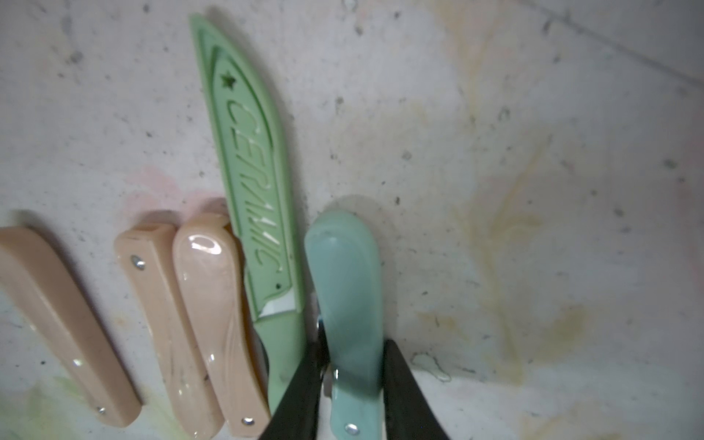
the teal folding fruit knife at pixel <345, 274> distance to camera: 0.075 m.
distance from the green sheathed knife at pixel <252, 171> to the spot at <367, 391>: 0.083 m.
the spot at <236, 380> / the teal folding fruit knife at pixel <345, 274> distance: 0.066 m.
